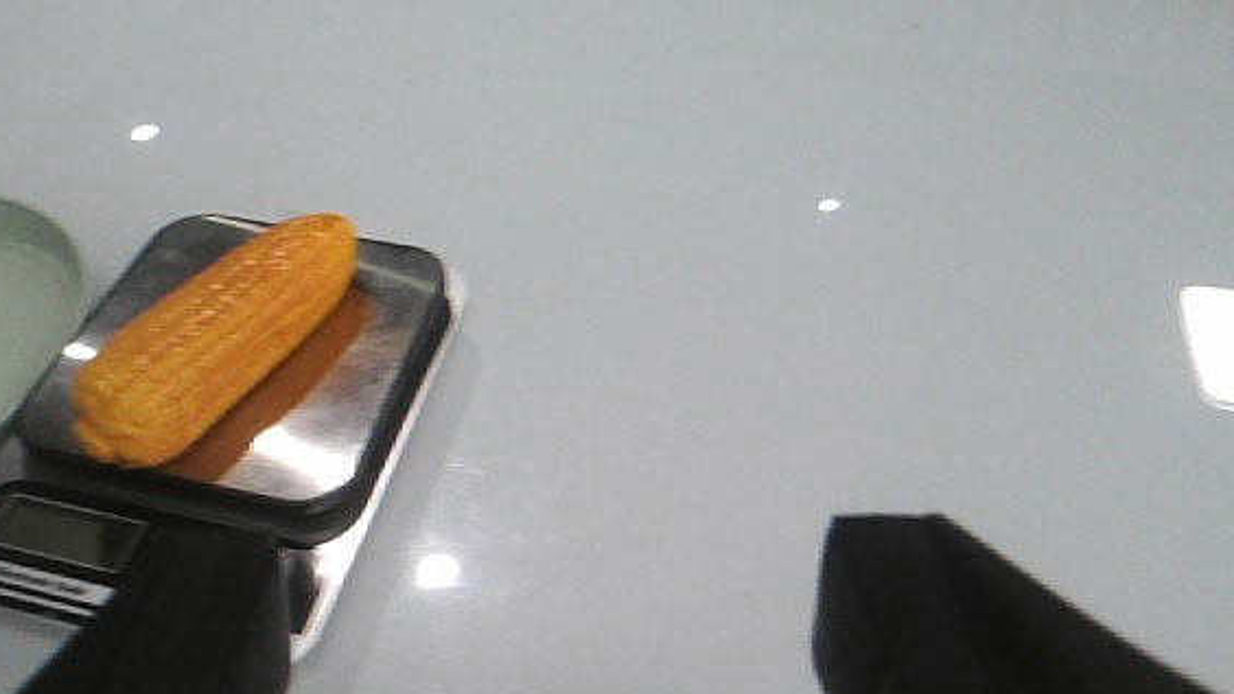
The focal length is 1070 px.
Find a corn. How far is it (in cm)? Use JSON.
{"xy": [176, 366], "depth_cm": 37.2}
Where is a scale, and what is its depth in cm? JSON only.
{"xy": [294, 469], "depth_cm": 38.6}
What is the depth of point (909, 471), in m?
0.425
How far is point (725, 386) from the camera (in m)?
0.460
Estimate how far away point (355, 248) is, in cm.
44.4
